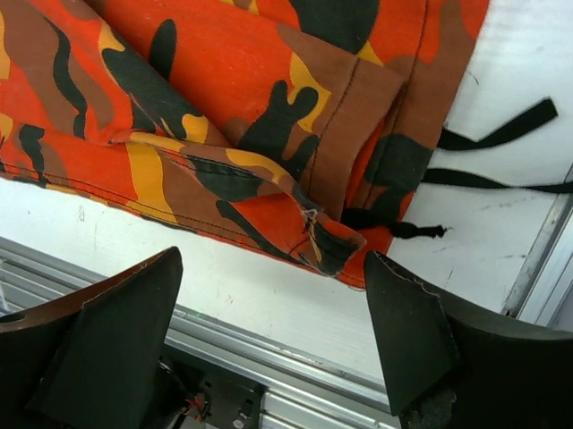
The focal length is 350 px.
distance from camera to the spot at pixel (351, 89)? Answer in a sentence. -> Measured from the camera, the spot at pixel (351, 89) is 17.1 cm away.
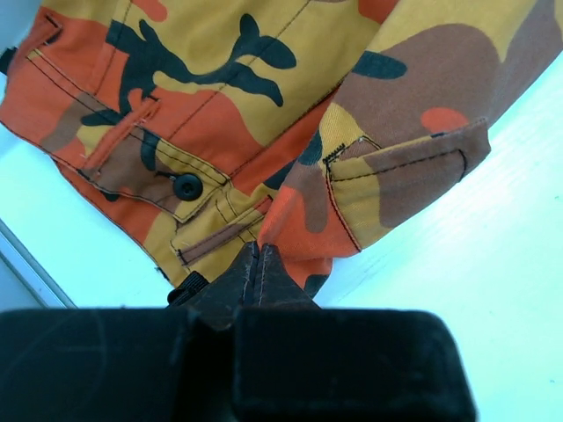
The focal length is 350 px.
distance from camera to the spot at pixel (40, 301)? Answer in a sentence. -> Measured from the camera, the spot at pixel (40, 301) is 24.4 cm away.
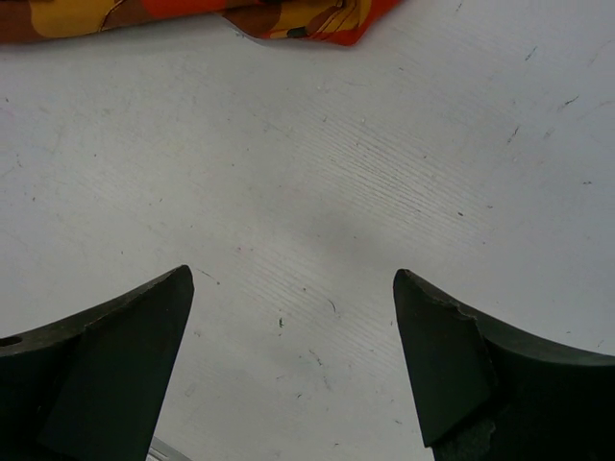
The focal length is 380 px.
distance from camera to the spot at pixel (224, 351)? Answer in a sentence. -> Measured from the camera, the spot at pixel (224, 351) is 31.9 cm away.
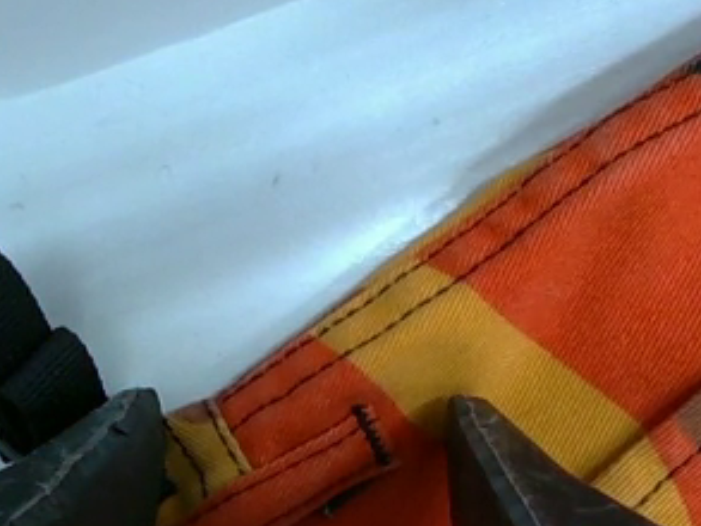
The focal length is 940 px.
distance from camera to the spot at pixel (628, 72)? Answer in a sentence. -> Measured from the camera, the spot at pixel (628, 72) is 16.7 cm away.
